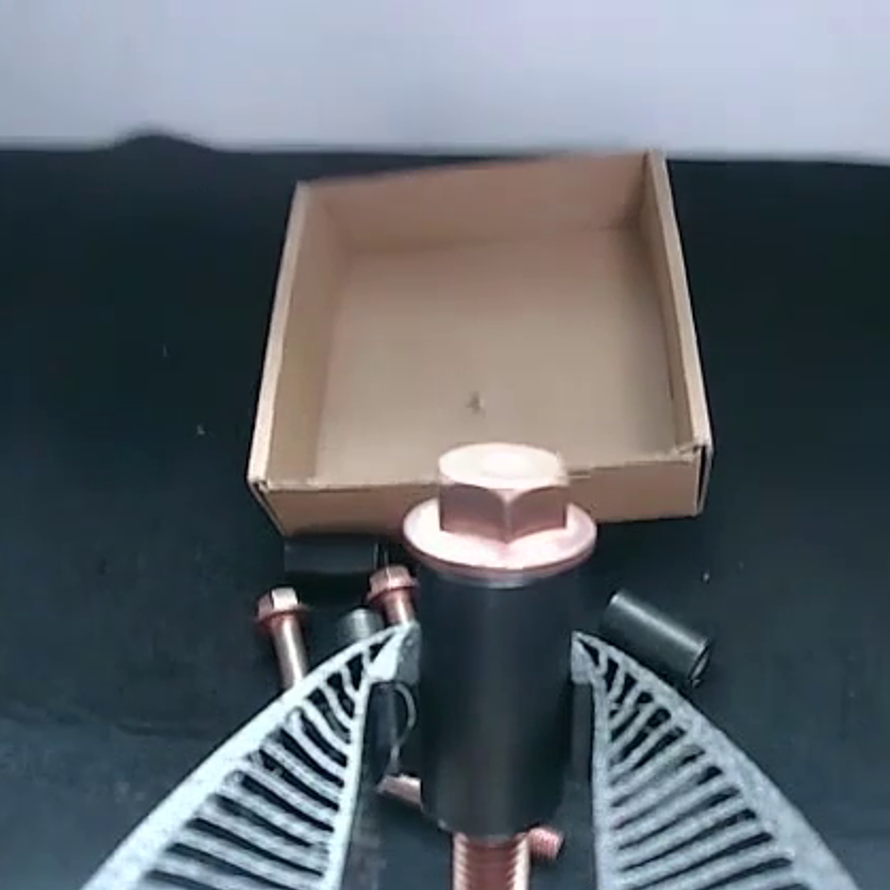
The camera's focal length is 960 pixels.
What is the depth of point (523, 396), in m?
0.400
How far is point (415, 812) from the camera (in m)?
0.312
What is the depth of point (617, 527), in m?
0.360
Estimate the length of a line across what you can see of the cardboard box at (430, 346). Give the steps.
Real span ≈ 16.0 cm
Edge pixels: (266, 355), (692, 333)
Span in pixels = sqrt((692 - 266)^2 + (355 - 333)^2) = 427 px
